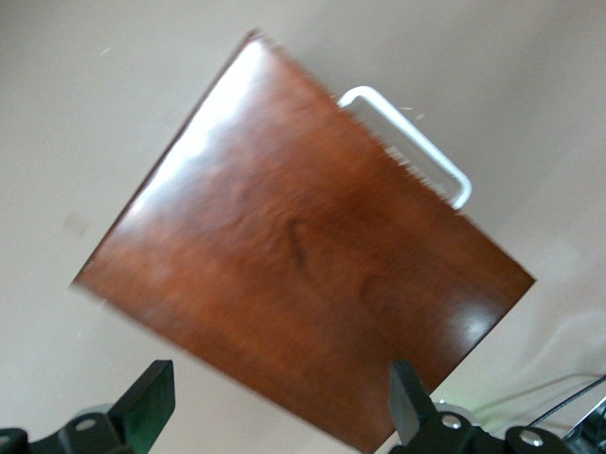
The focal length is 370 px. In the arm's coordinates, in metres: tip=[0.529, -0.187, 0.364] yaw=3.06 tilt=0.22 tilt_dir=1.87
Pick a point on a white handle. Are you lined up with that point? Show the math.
White handle: at (363, 92)
Where the gripper would land: (278, 250)
Error right in the image ~ 0.087 m
Error up in the image ~ 0.133 m
Image right, in the arm's axes = (cos(yaw), sin(yaw)) = (cos(3.06), sin(3.06)) = (-0.997, 0.082)
Image up, in the arm's axes = (-sin(yaw), cos(yaw)) = (-0.082, -0.997)
Move = error right * image right + error up * image up = 0.087 * (-0.997, 0.082) + 0.133 * (-0.082, -0.997) = (-0.098, -0.125) m
Goal = tip + move = (0.529, -0.187) + (-0.098, -0.125) = (0.431, -0.312) m
Distance to move = sqrt((-0.098)**2 + (-0.125)**2) = 0.159 m
Lined up (within 0.02 m)? 0.159 >= 0.02, so no
